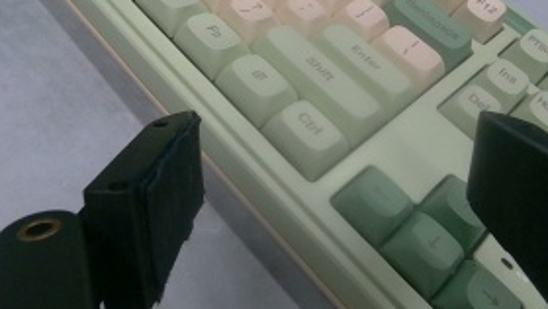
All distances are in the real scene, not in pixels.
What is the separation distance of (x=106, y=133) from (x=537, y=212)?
0.127 m

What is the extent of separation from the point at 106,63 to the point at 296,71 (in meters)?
0.074

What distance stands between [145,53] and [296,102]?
54 millimetres

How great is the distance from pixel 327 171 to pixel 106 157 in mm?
72

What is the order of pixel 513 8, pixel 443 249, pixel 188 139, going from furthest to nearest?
pixel 513 8 → pixel 443 249 → pixel 188 139

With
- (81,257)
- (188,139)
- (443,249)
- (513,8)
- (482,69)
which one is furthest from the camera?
(513,8)

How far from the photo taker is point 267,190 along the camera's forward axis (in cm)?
12.5

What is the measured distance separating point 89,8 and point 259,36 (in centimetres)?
6.5

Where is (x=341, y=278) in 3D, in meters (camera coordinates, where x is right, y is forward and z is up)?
(0.018, 0.116, -0.033)

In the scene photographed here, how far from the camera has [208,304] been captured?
0.406 ft

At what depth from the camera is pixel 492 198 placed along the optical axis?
0.287ft

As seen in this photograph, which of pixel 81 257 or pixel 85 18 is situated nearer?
pixel 81 257

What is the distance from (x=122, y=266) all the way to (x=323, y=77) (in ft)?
0.298

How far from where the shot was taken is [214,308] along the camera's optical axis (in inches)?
4.87

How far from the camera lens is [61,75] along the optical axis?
156 millimetres

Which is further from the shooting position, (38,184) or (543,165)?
(38,184)

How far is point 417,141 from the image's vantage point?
0.139 meters

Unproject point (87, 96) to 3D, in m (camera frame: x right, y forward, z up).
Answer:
(-0.065, 0.153, 0.021)

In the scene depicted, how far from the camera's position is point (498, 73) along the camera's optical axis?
0.495 feet

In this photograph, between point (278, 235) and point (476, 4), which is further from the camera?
point (476, 4)

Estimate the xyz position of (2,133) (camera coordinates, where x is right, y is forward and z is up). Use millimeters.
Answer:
(-85, 139, 7)

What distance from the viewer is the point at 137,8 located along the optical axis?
5.97 inches

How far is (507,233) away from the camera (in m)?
0.083
